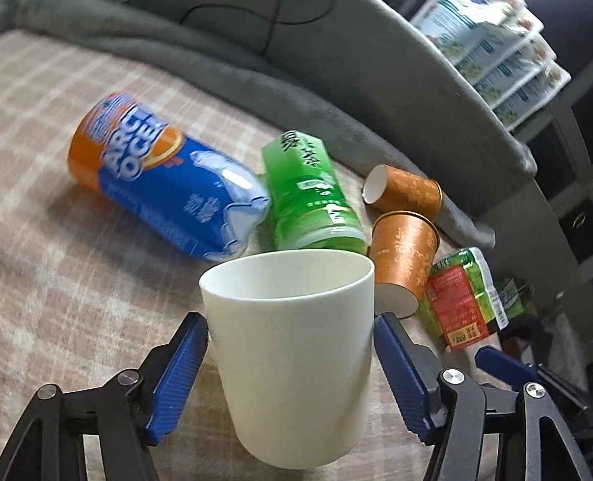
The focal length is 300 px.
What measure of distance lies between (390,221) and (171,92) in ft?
0.847

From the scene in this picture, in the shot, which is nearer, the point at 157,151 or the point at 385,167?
the point at 157,151

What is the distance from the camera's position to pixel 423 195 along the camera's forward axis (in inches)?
13.26

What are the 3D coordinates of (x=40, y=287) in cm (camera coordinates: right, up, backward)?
(-14.0, -2.6, -12.0)

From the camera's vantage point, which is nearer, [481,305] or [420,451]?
[420,451]

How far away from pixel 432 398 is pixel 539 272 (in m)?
0.884

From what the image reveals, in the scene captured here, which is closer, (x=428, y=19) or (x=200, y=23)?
(x=200, y=23)

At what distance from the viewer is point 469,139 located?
1.266ft

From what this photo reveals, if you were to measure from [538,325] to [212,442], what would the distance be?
1159 mm

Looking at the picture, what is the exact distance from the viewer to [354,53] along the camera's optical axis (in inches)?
12.09

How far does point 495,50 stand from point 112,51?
1.906 ft

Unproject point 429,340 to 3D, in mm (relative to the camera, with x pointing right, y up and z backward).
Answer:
(143, -107, -289)

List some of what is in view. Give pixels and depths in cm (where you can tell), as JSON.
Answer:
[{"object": "plaid blanket", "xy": [3, 216]}, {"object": "cup", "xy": [290, 361], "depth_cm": 9.6}, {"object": "green can", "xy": [312, 196], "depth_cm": 20.8}, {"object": "grey blanket", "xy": [199, 44], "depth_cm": 27.7}, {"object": "green-and-red label wrapper", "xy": [464, 300], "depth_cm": 26.1}, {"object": "orange-and-blue can", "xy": [165, 179], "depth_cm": 14.8}]

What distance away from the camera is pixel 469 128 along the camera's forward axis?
1.219ft

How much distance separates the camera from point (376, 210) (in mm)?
364

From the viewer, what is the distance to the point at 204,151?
16.2 cm

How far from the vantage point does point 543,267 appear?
63.7cm

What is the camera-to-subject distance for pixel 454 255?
0.278 meters
